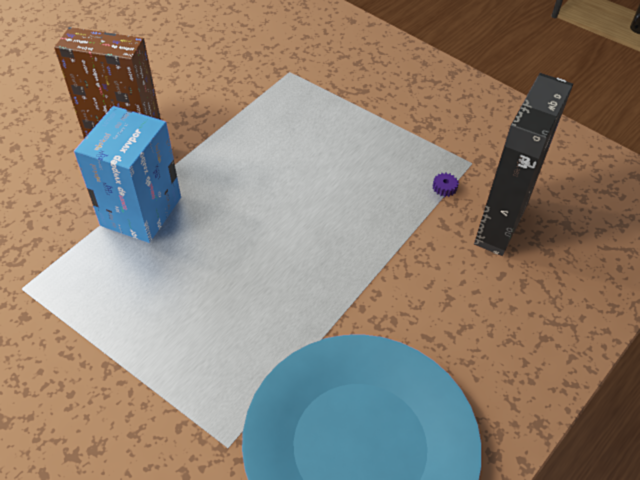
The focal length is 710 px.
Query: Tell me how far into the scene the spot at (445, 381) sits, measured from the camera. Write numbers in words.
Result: Twenty-seven inches.
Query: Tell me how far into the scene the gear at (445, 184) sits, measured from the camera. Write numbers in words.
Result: Thirty-three inches.
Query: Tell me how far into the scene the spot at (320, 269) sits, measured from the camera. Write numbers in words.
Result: Thirty-one inches.
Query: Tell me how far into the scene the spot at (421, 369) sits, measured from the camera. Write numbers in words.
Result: Twenty-seven inches.
